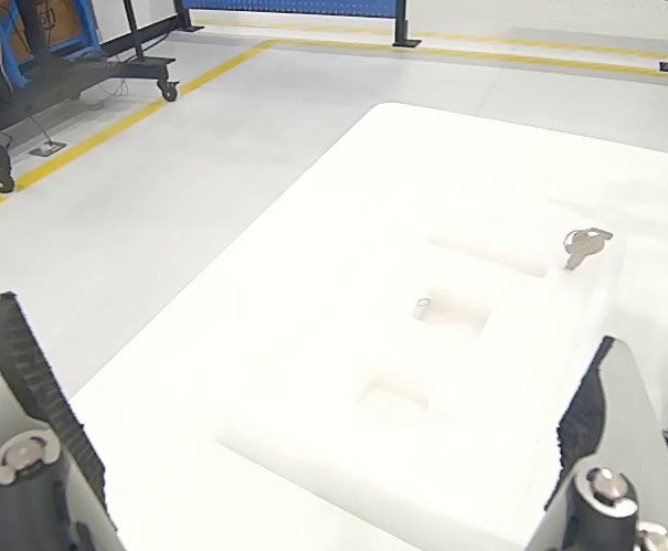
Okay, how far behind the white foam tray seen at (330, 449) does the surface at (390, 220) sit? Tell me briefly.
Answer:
184 millimeters, approximately.
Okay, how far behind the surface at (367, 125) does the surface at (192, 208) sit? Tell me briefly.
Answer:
1048 millimeters, approximately.
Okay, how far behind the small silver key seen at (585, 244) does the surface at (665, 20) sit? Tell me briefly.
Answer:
2182 millimeters, approximately.
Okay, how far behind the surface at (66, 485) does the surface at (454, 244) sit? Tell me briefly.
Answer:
369 millimeters, approximately.
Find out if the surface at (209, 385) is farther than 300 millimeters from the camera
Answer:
yep
